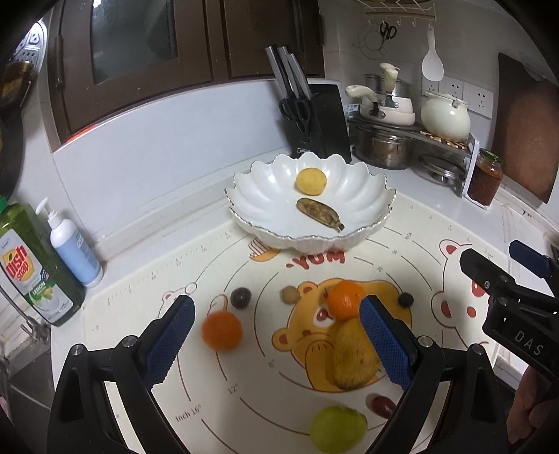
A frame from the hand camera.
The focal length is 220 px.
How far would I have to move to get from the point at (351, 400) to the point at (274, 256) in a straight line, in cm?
My estimate is 22.5 centimeters.

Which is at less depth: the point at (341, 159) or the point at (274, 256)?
The point at (274, 256).

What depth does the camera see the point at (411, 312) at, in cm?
Maybe 22.3 centimeters.

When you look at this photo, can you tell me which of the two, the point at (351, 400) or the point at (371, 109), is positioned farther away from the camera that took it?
Looks like the point at (371, 109).

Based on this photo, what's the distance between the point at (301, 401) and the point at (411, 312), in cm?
About 17.1 centimeters, straight-line.

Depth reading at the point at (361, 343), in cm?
The camera is 17.3 centimeters from the point at (361, 343).

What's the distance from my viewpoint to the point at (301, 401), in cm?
16.5 centimeters, roughly.

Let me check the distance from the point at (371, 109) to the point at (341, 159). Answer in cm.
Approximately 23.5 centimeters.

